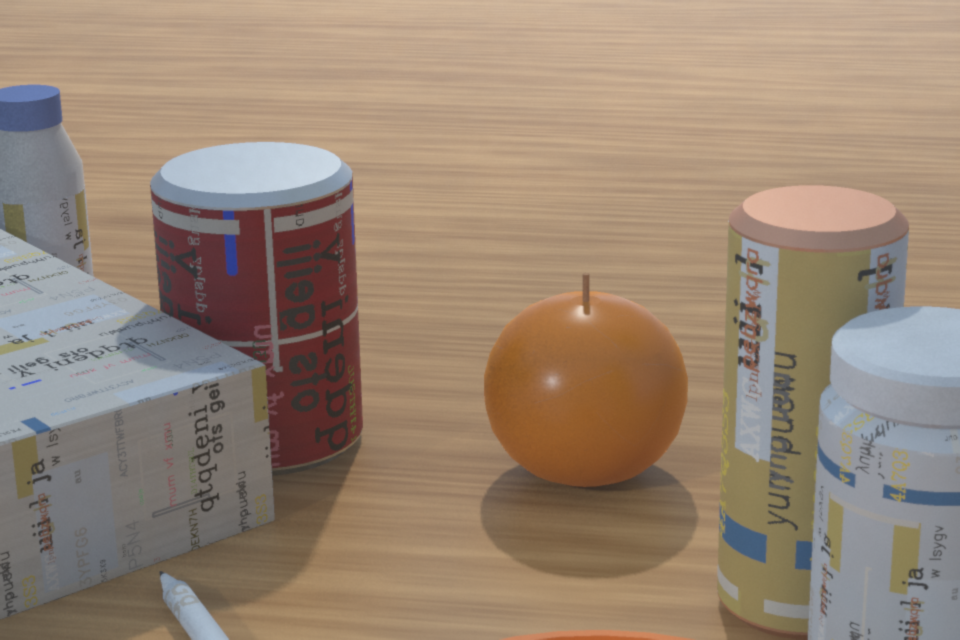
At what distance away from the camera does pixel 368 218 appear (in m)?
1.006

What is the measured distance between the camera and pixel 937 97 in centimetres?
121.7

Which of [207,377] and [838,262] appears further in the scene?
[207,377]

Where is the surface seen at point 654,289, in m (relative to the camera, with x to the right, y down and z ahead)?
(0.081, -0.014, 0.900)

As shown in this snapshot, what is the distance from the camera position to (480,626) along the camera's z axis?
61.4 cm

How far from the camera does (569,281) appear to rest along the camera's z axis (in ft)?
2.991

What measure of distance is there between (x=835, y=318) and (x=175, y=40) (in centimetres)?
92.5

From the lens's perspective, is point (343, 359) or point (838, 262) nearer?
point (838, 262)

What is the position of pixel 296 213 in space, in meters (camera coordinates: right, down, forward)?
(-0.065, -0.038, 0.684)

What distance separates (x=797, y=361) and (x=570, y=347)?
123 millimetres

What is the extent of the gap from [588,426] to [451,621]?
9.2cm

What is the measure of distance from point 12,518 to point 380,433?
0.585 feet

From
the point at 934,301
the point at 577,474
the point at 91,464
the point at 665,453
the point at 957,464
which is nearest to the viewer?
the point at 957,464

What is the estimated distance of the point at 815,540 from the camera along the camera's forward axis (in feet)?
1.813

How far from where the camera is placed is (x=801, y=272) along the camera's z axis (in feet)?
1.826

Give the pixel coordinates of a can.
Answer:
[783, 375]

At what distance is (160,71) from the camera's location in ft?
4.314

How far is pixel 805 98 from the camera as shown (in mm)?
1220
